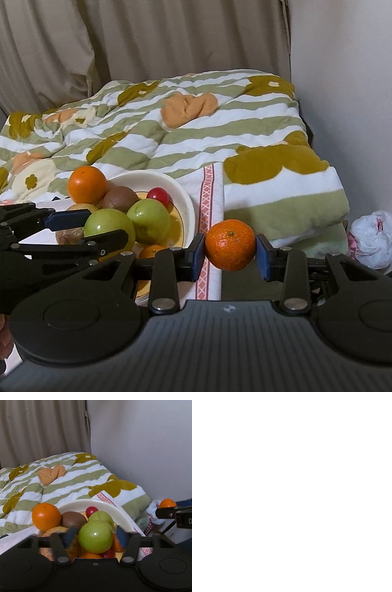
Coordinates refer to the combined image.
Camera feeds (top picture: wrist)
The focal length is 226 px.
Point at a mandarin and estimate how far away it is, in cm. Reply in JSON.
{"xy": [230, 249], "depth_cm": 12.7}
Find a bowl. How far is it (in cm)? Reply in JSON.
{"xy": [186, 202], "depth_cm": 26.2}
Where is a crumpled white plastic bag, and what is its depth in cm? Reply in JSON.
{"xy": [373, 238], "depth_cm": 49.4}
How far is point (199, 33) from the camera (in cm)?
104.6
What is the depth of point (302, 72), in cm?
94.7
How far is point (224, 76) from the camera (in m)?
1.03
